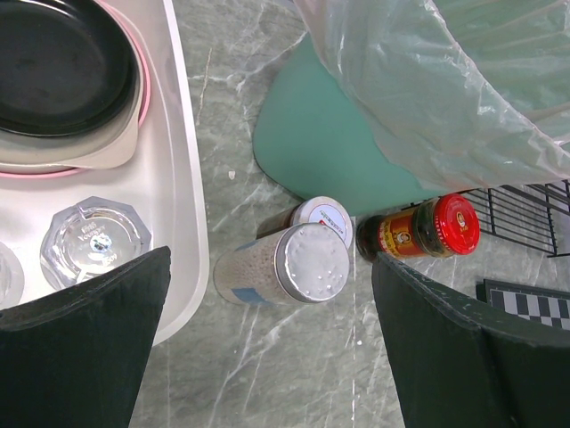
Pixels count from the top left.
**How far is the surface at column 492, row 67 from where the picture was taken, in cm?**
approximately 35.1 cm

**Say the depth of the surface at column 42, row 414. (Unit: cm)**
approximately 7.4 cm

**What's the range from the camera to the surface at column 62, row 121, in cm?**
approximately 29.2 cm

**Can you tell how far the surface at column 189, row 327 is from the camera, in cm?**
approximately 33.8 cm

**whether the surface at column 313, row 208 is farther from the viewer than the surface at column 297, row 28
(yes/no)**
no

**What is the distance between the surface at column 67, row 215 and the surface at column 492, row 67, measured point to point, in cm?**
approximately 43.2 cm

